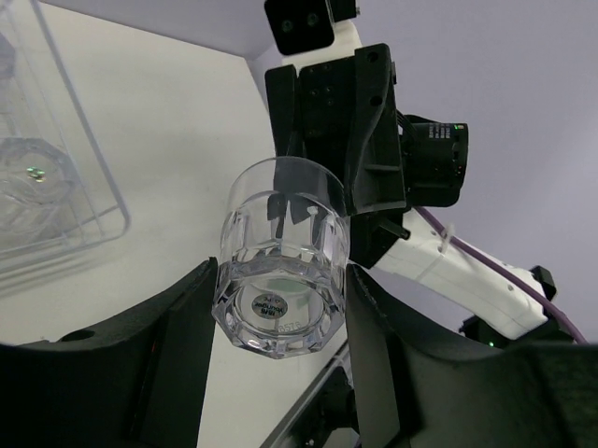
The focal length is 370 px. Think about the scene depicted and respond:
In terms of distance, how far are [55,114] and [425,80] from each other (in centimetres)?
65.2

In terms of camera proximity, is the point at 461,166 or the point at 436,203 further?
the point at 436,203

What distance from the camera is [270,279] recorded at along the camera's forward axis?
4.98 inches

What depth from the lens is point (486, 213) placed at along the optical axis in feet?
2.433

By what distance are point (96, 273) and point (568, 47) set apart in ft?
2.679

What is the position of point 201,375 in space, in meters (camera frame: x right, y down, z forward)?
(-0.031, 0.048, 0.117)

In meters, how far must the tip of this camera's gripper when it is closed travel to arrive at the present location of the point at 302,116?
0.136

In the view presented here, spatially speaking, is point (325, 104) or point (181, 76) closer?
point (325, 104)

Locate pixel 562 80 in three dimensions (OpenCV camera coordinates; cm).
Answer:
(46.6, -25.6, 63.5)

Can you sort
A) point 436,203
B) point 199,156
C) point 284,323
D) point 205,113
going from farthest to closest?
point 205,113 → point 199,156 → point 436,203 → point 284,323

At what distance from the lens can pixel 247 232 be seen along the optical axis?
0.455 ft

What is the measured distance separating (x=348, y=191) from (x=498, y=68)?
67.7cm

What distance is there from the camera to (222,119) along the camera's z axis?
72.8cm

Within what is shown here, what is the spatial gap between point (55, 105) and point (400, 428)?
21.44 inches

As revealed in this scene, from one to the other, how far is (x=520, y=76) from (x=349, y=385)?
674 millimetres

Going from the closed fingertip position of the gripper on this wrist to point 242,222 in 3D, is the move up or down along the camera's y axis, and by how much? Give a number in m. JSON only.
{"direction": "up", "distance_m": 0.019}

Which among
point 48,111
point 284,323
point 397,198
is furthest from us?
point 48,111

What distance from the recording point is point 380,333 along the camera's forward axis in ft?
0.280

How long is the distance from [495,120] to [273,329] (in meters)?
0.724

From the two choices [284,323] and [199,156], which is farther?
[199,156]

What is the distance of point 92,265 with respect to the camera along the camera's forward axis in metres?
0.433

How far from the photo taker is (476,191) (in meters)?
0.742

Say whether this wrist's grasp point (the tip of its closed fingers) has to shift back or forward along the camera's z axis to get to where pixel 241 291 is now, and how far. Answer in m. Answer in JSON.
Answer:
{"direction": "back", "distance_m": 0.020}

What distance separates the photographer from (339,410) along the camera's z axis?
0.639 metres

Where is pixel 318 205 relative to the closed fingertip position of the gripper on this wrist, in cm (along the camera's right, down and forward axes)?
(1.4, -2.6, 0.2)

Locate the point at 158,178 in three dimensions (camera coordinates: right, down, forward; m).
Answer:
(-0.212, -0.072, 0.554)

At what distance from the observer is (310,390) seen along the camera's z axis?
67.6 cm
